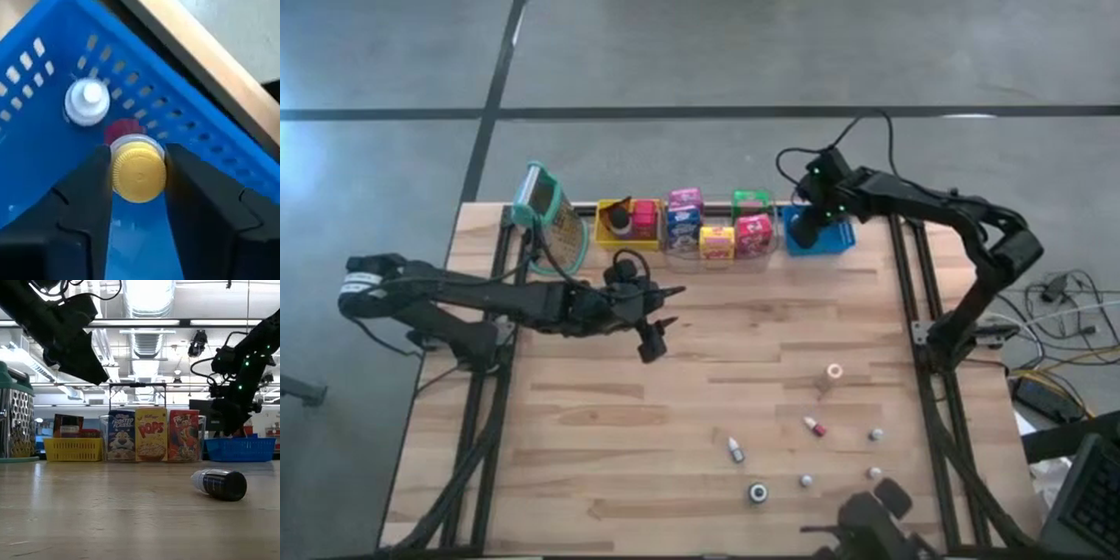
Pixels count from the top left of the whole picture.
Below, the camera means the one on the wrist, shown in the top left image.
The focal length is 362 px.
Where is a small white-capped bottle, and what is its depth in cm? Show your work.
Position in the image: (86, 103)
Edge pixels: (64, 101), (109, 101)
Apparent span = 109 - 64 = 45 px
Physical span ≈ 2.0 cm
Depth = focal length * physical span / apparent span = 362 * 2.0 / 45 = 16.1 cm
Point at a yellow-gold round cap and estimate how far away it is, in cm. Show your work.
Position in the image: (138, 171)
Edge pixels: (138, 140), (138, 202)
Apparent span = 202 - 140 = 62 px
Physical span ≈ 1.7 cm
Depth = focal length * physical span / apparent span = 362 * 1.7 / 62 = 9.9 cm
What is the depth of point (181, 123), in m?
0.14
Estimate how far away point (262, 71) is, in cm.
113.3
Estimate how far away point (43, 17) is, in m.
0.12
